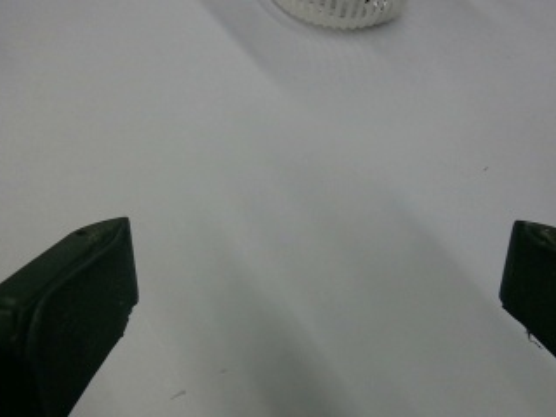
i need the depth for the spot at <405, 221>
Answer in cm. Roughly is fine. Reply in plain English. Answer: In camera coordinates, the spot at <405, 221> has a depth of 19cm.
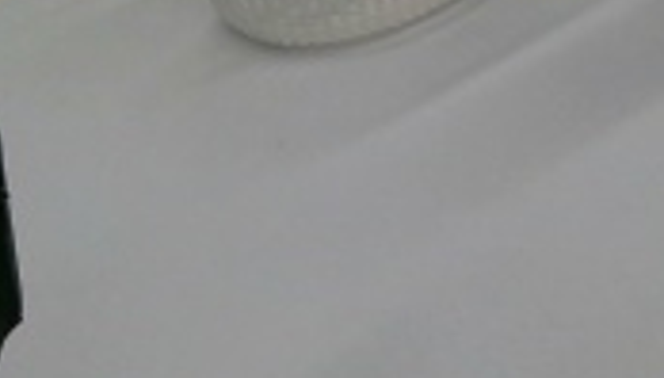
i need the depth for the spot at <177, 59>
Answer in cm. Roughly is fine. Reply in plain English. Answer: In camera coordinates, the spot at <177, 59> has a depth of 34cm.
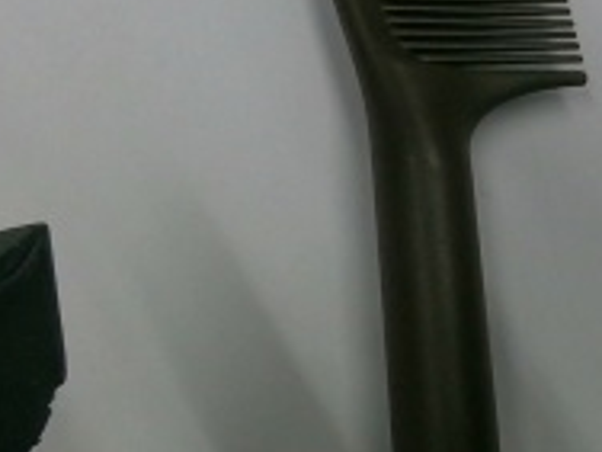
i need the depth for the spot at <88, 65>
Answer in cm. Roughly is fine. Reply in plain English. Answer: In camera coordinates, the spot at <88, 65> has a depth of 14cm.
